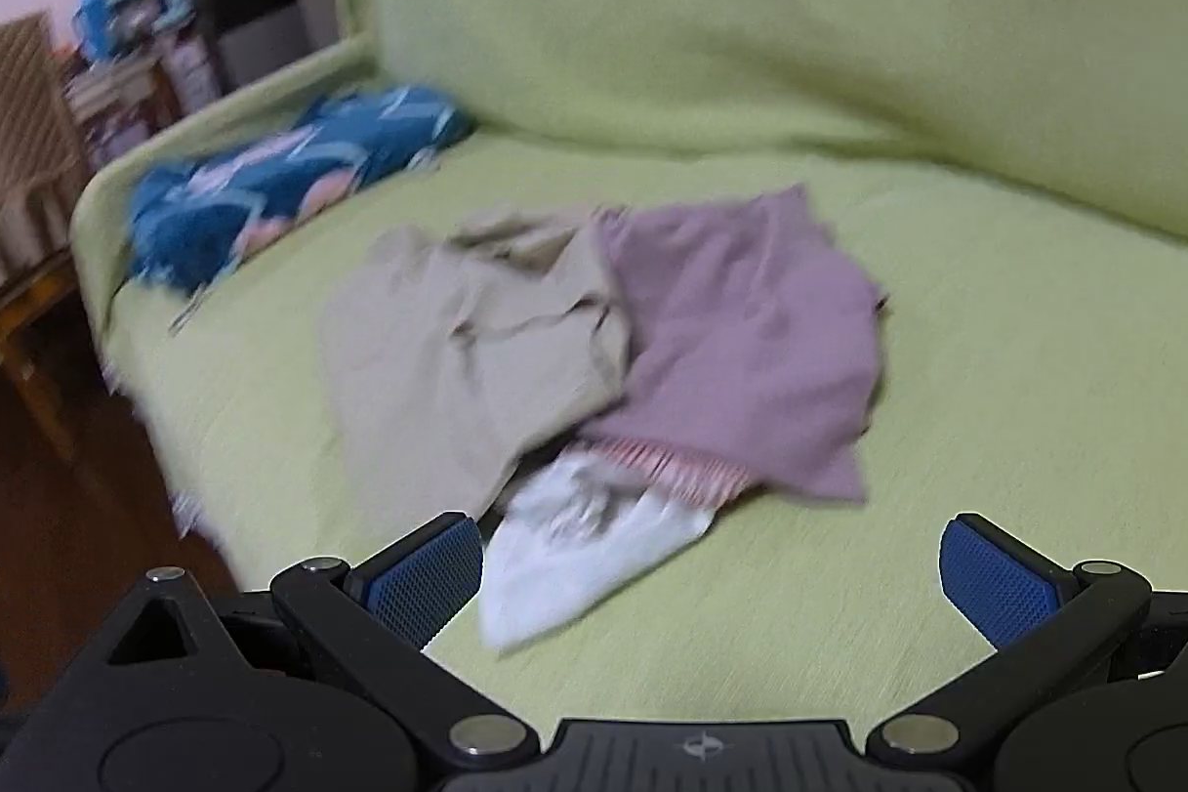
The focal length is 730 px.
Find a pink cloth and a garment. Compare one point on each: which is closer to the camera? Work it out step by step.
Pink cloth: at (753, 324), depth ≈ 41.8 cm
Garment: at (585, 522), depth ≈ 33.7 cm
Depths: 33.7 < 41.8
Closer: garment
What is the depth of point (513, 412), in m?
0.37
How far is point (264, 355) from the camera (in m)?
0.57
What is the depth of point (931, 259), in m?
0.49
